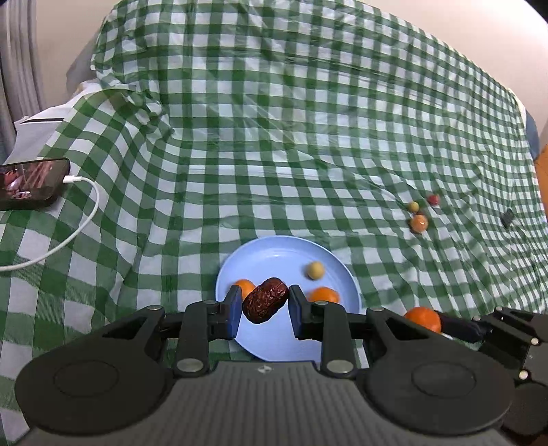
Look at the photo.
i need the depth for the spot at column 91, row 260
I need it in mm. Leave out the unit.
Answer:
233
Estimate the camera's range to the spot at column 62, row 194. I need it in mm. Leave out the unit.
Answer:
223
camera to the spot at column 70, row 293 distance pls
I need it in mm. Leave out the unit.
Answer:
185
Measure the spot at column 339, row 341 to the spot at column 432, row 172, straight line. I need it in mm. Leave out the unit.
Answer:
750
